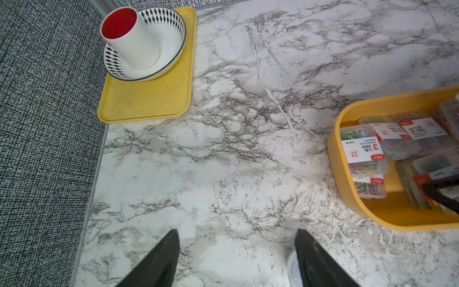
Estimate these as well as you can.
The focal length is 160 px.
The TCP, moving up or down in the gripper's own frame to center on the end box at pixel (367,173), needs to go 1.8 inches down.
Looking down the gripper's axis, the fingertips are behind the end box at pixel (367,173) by 4.8 inches.
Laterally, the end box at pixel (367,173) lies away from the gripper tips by 7.4 inches right.
